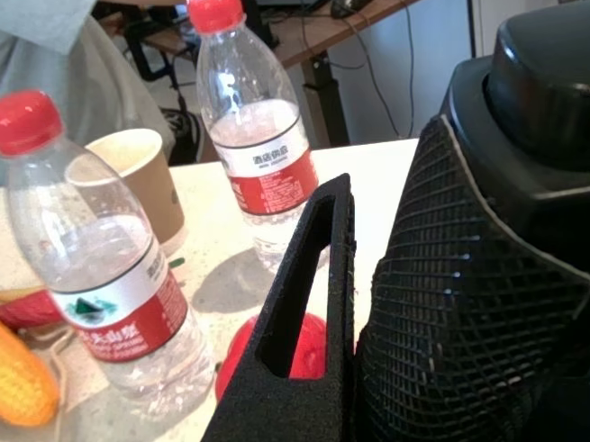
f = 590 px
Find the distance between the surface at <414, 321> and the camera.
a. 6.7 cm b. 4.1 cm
a. 6.7 cm
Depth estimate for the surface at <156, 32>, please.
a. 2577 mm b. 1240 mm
b. 1240 mm
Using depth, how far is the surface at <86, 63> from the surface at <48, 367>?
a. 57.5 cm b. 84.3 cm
a. 57.5 cm
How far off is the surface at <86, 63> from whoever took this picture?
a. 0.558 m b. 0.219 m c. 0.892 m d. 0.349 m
c. 0.892 m
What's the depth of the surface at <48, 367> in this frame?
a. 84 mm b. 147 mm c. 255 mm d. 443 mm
d. 443 mm
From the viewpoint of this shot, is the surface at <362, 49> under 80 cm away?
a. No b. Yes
a. No
